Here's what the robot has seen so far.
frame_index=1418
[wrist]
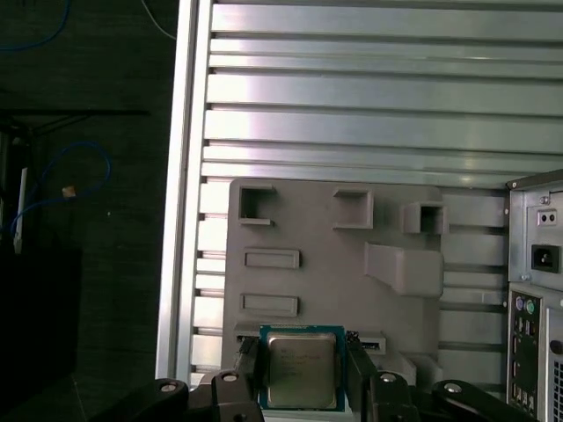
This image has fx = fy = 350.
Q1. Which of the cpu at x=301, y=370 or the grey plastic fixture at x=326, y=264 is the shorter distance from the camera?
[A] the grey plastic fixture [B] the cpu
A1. B

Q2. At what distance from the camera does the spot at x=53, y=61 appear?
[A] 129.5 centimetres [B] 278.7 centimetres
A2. A

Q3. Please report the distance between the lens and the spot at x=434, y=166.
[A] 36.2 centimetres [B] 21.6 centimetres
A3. A

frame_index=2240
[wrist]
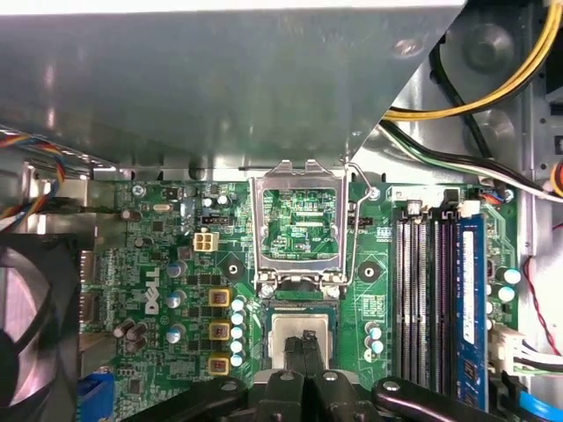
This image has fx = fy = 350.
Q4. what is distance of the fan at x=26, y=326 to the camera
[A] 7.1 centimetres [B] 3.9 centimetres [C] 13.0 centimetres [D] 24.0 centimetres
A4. C

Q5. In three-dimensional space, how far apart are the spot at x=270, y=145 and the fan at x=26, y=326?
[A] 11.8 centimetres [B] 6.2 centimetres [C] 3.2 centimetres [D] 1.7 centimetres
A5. A

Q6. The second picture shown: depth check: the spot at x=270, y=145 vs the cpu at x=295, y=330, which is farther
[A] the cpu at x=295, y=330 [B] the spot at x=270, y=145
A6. A

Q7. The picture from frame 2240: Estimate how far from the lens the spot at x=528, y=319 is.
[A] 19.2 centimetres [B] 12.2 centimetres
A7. A

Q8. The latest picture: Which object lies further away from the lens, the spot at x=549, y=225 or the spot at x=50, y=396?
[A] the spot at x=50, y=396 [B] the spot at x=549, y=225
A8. B

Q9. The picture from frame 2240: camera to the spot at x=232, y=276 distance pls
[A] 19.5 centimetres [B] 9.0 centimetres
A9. A

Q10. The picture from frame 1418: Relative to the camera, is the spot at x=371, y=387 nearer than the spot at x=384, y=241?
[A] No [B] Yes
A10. B

